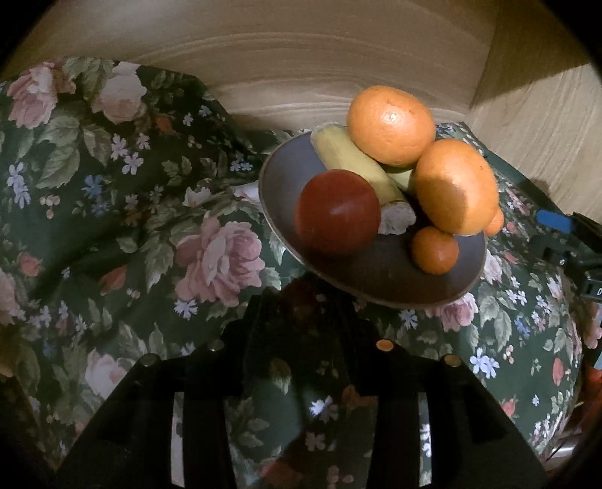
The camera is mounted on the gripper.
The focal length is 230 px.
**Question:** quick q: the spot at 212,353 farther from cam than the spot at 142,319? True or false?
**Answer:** false

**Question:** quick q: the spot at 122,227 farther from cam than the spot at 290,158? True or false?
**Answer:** false

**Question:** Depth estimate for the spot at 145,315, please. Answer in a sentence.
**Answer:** In this image, the depth of the spot at 145,315 is roughly 11.0 cm.

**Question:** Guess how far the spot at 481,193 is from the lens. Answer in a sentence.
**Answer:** The distance from the camera to the spot at 481,193 is 10.0 cm.

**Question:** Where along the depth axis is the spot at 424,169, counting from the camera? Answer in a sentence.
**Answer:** The spot at 424,169 is at a depth of 11.7 cm.

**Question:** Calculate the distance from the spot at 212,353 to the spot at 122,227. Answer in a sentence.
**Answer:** The spot at 212,353 and the spot at 122,227 are 11.6 cm apart.

